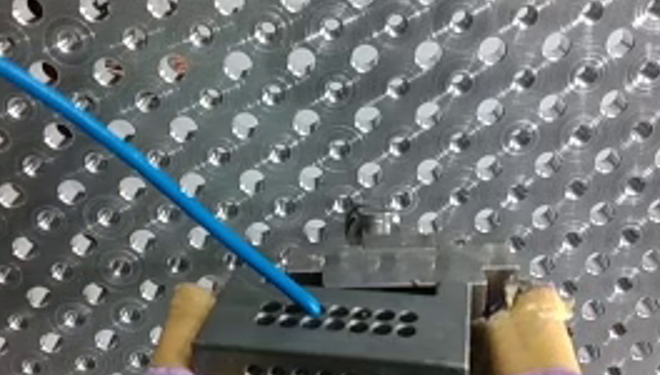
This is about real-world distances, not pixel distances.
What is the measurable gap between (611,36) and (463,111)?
5.1 cm

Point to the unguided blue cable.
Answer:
(76,113)

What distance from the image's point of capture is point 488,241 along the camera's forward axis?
263mm

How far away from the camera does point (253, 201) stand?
254 millimetres

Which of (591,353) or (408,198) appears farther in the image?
(591,353)

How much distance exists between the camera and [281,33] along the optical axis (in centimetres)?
23.1

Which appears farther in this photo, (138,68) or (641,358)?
(641,358)

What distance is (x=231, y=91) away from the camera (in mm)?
238

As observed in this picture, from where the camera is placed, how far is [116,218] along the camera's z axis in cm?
25.7

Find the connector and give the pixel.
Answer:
[338,341]

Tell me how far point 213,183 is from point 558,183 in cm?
11.7

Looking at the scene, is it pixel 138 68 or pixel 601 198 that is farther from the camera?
pixel 601 198

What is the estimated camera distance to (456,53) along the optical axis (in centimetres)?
23.5

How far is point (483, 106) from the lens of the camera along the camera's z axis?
0.243 meters

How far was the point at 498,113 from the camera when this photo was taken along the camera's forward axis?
24.4 centimetres

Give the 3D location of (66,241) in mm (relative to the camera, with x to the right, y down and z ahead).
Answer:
(-90, 18, 260)

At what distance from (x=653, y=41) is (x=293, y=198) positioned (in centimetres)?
12.6

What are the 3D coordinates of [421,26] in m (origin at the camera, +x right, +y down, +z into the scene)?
(0.028, -0.050, 0.232)

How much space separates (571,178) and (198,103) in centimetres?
12.6
